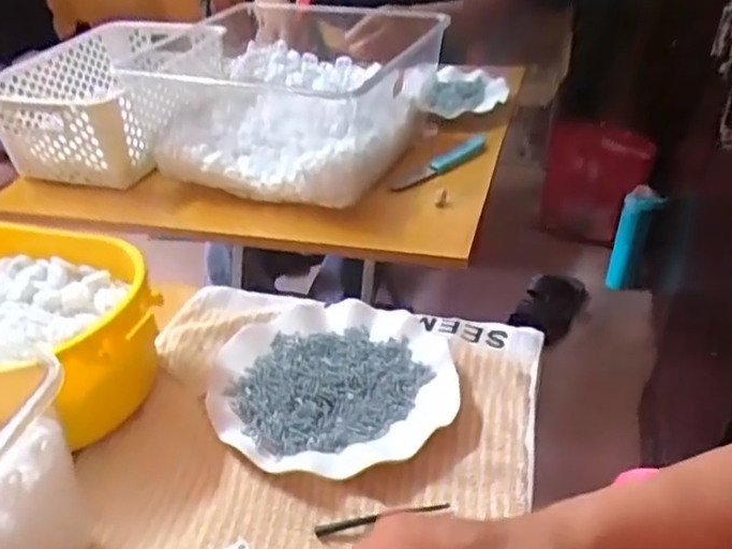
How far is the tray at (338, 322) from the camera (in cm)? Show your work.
Edges: (205, 397), (461, 396)
Real span ≈ 19.7 cm
Span in the image = sqrt((461 - 205)^2 + (397 - 396)^2) = 256 px
Focal length ≈ 660 px
Distance from the camera = focal length * real span / span in the image = 660 * 19.7 / 256 = 50.8 cm
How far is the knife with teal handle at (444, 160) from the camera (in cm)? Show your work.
Edges: (391, 192), (486, 141)
Real span ≈ 14.3 cm
Span in the image = sqrt((486 - 391)^2 + (192 - 141)^2) = 108 px
Distance from the camera = focal length * real span / span in the image = 660 * 14.3 / 108 = 87.4 cm
